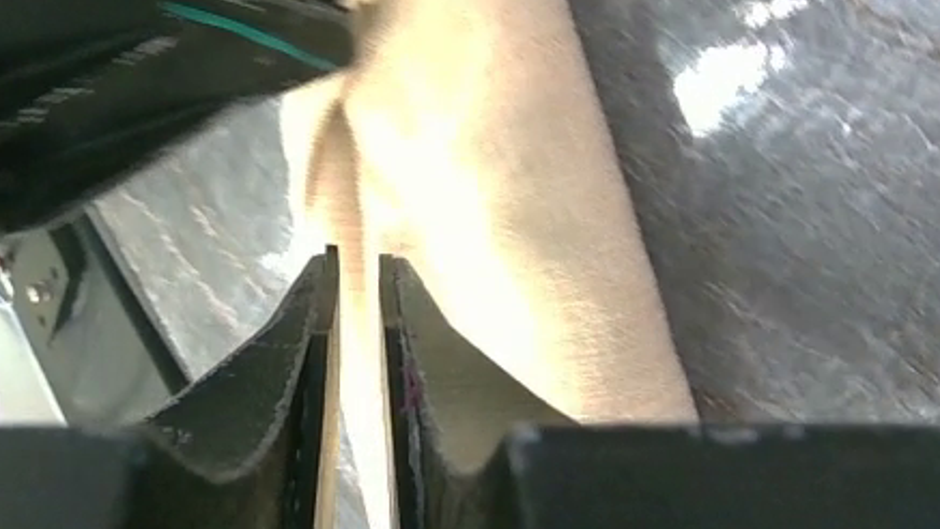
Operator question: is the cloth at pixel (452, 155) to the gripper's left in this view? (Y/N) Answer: N
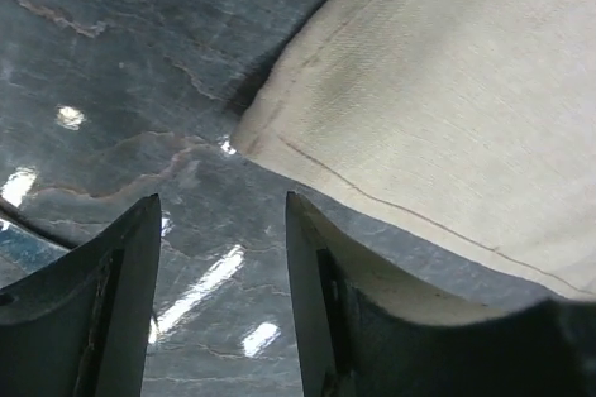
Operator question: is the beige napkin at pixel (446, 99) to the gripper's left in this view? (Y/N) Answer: N
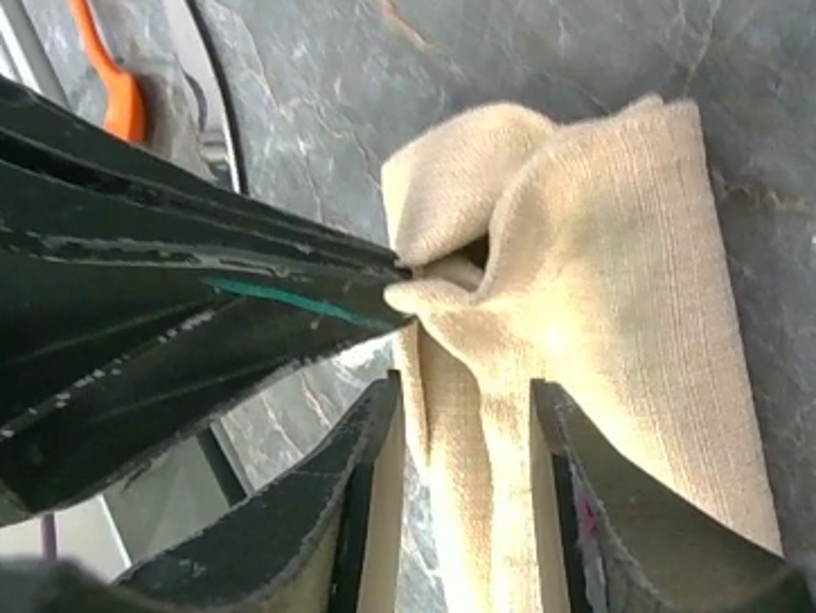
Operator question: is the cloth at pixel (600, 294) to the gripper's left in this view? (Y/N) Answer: N
